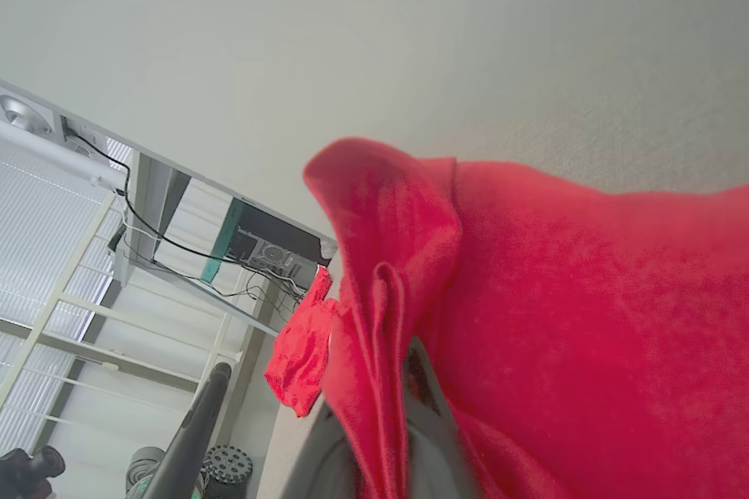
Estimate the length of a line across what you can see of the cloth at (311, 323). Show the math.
True span ≈ 18.4 cm
Edge pixels: (284, 404), (329, 274)
Span in the image = sqrt((329 - 284)^2 + (404 - 274)^2) = 138 px
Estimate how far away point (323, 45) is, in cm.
67.7
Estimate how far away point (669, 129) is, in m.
0.191
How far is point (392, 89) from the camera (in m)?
0.722
